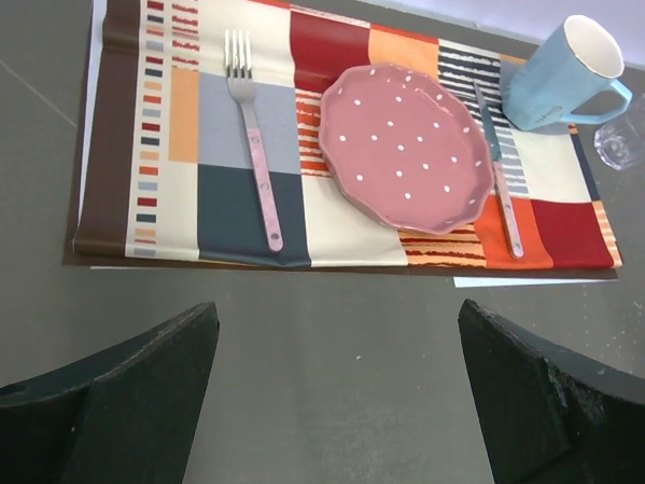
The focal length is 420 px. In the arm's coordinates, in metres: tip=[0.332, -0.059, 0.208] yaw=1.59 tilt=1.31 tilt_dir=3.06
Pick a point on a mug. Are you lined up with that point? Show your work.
Mug: at (578, 64)
Spot straight below the gripper: (250, 384)
Offset right in the picture ~ 0.282 m
Offset up in the picture ~ 0.309 m
Picture right, in the arm's axes = (cos(yaw), sin(yaw)) = (cos(1.59), sin(1.59)) = (-0.019, 1.000)
Picture up, in the arm's axes = (-sin(yaw), cos(yaw)) = (-1.000, -0.019)
Move = offset right * picture right + offset up * picture up = 0.282 * (-0.019, 1.000) + 0.309 * (-1.000, -0.019) = (-0.314, 0.276) m
Target = tip + move = (0.332, -0.059) + (-0.314, 0.276) = (0.018, 0.217) m
Length of the move = sqrt((-0.314)**2 + 0.276**2) = 0.418 m
Lined up (within 0.02 m)? 0.418 >= 0.02, so no
